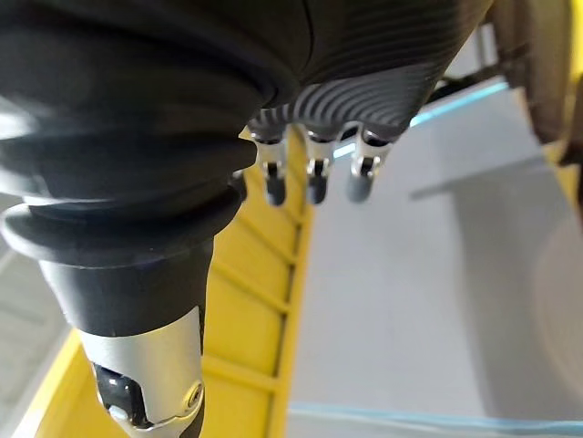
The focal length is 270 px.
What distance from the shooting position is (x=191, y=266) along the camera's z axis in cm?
7.2

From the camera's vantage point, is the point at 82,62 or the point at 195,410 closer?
the point at 82,62

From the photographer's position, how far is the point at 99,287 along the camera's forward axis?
6.3 cm

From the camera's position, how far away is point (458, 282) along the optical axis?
2.802 feet

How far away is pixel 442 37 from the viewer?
0.217 feet

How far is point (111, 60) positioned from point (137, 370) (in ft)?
0.242

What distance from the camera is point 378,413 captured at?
0.785m

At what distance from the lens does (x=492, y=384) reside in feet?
2.232

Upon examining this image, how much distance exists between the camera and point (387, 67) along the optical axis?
7.6 cm

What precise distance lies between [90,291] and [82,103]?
4.2 cm

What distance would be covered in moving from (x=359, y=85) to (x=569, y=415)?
0.882m

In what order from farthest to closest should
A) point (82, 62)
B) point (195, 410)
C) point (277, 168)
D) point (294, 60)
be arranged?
1. point (277, 168)
2. point (195, 410)
3. point (294, 60)
4. point (82, 62)

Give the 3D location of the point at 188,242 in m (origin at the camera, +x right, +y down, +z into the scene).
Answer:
(-0.022, 0.003, 0.062)

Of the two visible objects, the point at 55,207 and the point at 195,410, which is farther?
the point at 195,410

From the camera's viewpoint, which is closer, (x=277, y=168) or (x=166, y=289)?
(x=166, y=289)

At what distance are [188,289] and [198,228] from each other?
0.81 inches

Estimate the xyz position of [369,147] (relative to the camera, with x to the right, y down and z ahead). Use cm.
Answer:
(4.2, -4.2, 13.8)

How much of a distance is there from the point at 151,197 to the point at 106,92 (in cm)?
1.9

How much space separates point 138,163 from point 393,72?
0.071m

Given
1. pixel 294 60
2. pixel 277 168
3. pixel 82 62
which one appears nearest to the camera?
pixel 82 62

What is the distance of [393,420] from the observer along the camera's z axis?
75.6 centimetres

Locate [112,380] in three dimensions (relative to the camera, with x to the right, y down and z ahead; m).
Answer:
(-0.048, 0.041, 0.076)

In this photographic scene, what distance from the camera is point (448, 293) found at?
853 mm
